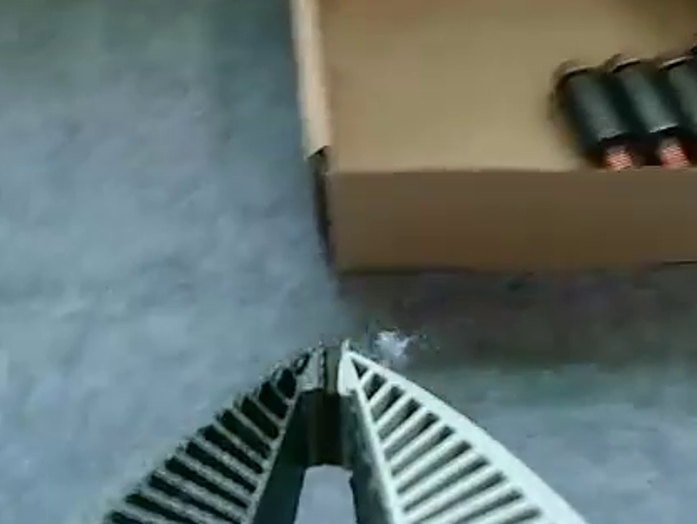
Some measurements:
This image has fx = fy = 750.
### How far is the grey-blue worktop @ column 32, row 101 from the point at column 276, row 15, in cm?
10.9 centimetres.

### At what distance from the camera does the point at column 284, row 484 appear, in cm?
10.7 centimetres.

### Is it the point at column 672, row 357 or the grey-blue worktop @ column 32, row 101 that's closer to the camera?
The point at column 672, row 357.

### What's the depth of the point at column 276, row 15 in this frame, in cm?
33.4 centimetres.

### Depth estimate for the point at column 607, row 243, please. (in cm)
24.3 centimetres.

